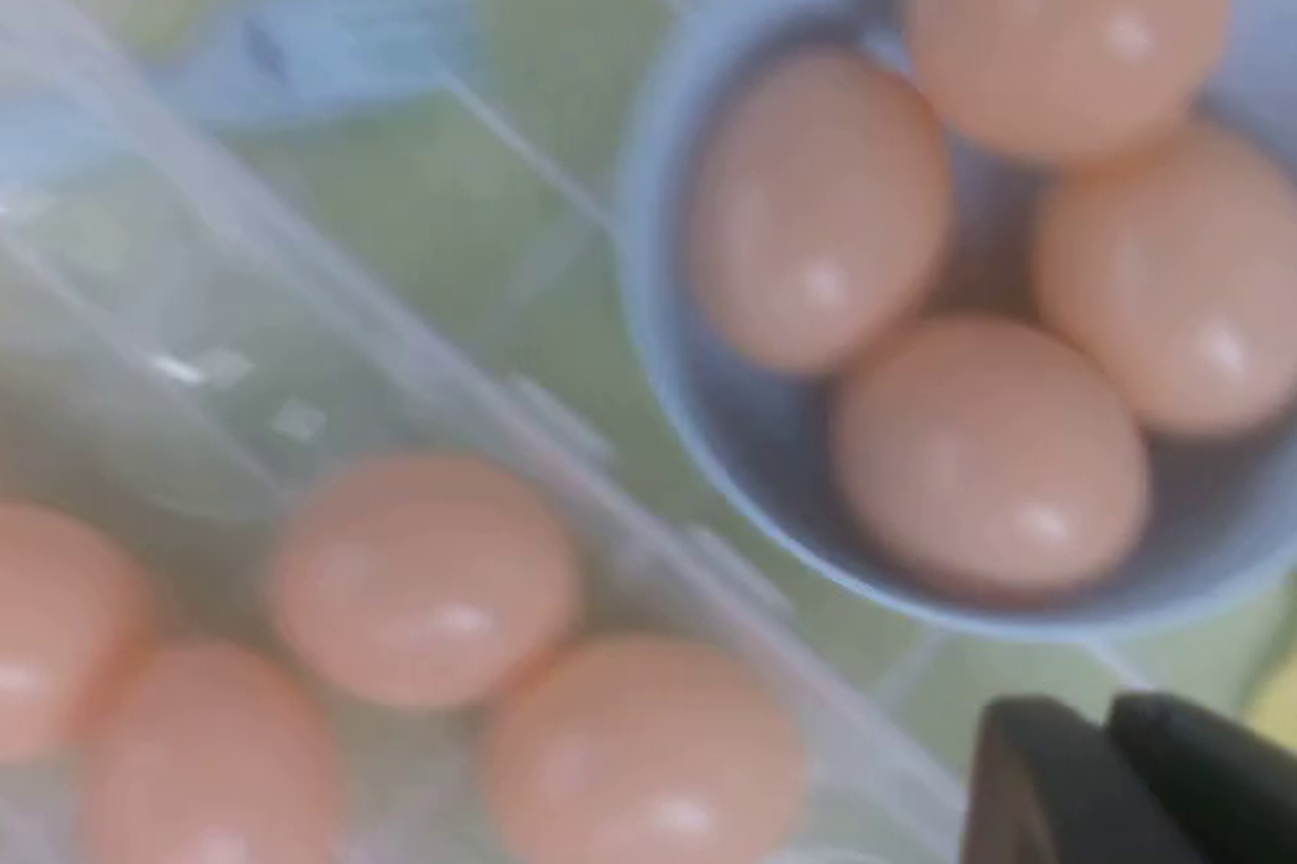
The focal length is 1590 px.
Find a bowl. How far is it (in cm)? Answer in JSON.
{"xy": [1242, 508], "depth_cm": 26.5}
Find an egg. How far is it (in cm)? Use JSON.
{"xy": [825, 149], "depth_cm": 27.9}
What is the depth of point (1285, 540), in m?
0.256
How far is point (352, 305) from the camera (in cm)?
32.5
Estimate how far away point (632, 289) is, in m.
0.281
